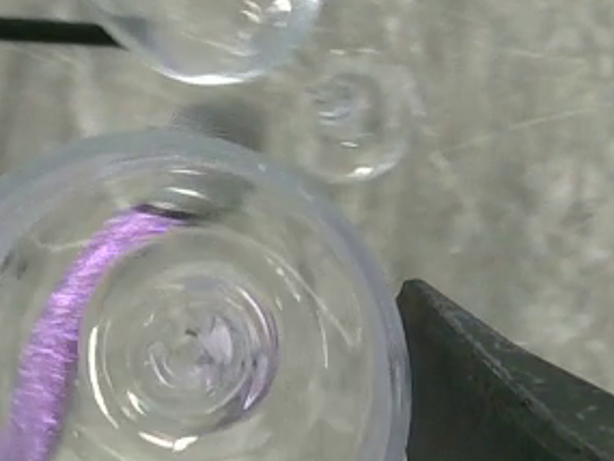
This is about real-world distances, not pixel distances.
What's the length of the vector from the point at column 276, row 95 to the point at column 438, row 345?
327 millimetres
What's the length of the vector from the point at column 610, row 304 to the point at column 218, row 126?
209 millimetres
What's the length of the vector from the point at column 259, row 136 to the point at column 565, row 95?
147 millimetres
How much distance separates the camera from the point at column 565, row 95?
378 millimetres
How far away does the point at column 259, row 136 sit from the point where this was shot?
433 millimetres
